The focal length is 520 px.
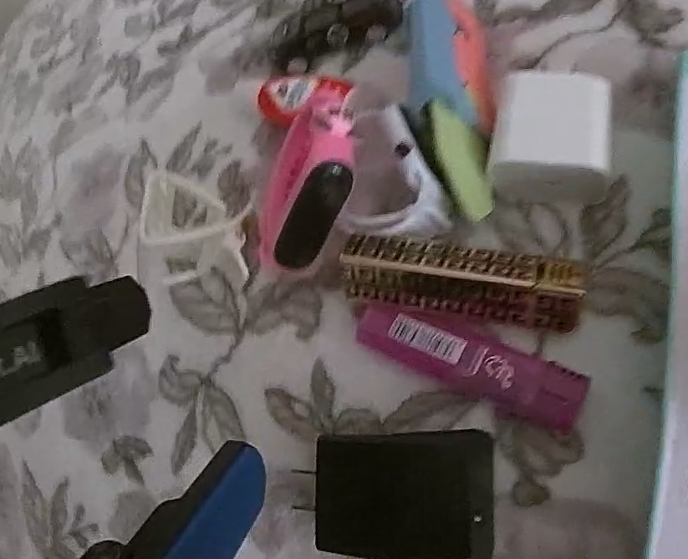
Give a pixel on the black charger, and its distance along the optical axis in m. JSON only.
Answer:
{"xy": [405, 499], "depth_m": 0.135}

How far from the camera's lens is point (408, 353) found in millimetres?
169

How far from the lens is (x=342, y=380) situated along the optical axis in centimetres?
18.5

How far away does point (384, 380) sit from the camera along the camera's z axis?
0.178m

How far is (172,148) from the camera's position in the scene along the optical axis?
0.887 feet

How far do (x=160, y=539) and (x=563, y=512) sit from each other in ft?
0.401

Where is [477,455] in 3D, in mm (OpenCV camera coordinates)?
(38, 52, 140)

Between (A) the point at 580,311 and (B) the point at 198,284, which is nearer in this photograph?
(A) the point at 580,311

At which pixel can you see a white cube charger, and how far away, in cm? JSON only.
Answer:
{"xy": [552, 141], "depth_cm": 15.6}

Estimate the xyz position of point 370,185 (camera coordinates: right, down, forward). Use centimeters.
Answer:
(0.9, -3.4, 18.5)

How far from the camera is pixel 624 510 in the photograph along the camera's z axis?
0.131m

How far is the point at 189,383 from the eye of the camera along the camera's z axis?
0.212m

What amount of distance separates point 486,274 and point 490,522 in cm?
7.8

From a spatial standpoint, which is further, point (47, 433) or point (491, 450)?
point (47, 433)

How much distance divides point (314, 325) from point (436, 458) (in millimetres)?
78

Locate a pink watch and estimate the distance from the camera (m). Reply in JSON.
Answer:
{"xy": [309, 190], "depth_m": 0.173}

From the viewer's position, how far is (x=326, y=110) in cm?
17.5

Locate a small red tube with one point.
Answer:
(301,96)

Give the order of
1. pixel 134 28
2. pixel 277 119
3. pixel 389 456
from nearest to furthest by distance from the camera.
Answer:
pixel 389 456 < pixel 277 119 < pixel 134 28

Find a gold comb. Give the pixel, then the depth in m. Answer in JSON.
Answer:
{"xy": [464, 282], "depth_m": 0.157}

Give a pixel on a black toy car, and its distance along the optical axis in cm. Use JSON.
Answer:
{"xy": [339, 19], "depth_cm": 22.9}

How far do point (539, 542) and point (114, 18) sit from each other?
0.484 m

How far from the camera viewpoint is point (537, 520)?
14.2cm
